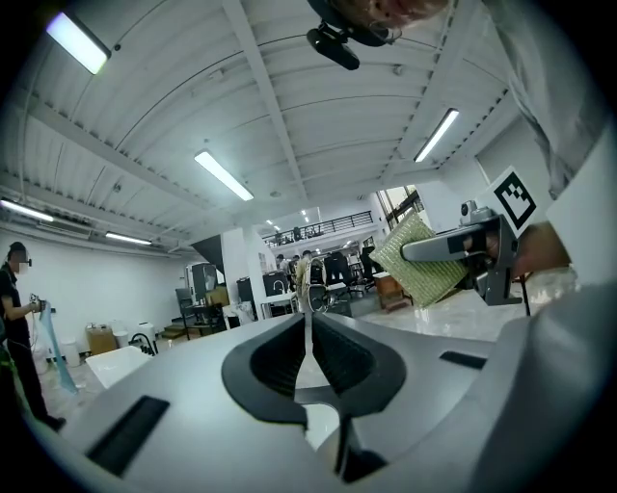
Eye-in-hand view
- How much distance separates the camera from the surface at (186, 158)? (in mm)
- 1405 millimeters
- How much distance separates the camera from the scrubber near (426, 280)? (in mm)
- 162 millimeters
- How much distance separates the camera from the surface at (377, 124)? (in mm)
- 1603 millimeters
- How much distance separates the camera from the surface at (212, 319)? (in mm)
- 3041 millimeters
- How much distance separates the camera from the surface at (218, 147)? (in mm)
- 1460 millimeters
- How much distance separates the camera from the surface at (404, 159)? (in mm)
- 2225 millimeters
